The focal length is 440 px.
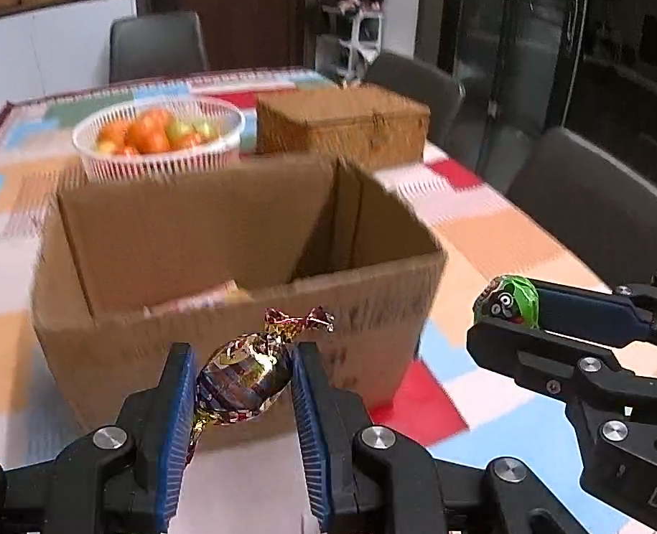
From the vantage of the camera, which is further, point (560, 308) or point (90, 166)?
point (90, 166)

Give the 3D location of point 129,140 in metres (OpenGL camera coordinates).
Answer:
(-0.284, 0.185, -0.574)

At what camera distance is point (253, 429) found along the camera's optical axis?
28.4 centimetres

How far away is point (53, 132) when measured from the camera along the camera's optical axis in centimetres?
72.0

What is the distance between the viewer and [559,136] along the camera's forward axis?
656mm

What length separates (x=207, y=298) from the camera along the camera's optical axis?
36.5cm

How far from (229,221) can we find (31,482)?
284 mm

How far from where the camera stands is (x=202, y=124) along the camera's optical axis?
64.9 centimetres

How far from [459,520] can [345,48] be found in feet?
7.60

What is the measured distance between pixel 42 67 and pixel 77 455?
6.525 feet

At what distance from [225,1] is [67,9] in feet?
3.04

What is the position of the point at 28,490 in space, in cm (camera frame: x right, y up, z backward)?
(-5.4, -4.4, -6.1)

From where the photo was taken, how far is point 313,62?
2.28 m

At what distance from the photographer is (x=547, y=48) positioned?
4.297 ft

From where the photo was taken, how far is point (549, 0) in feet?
3.96

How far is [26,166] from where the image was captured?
59.3 centimetres

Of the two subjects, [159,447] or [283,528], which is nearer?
[159,447]

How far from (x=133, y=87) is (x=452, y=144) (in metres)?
1.49

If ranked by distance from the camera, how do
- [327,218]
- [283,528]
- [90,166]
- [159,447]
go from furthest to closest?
[90,166] > [327,218] > [283,528] > [159,447]

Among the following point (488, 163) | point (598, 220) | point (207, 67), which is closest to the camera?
point (598, 220)

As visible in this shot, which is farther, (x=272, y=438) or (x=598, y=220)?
(x=598, y=220)

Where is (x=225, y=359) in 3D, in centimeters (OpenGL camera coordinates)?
(-2.8, -2.6, -11.8)

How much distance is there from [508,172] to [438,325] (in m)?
1.51
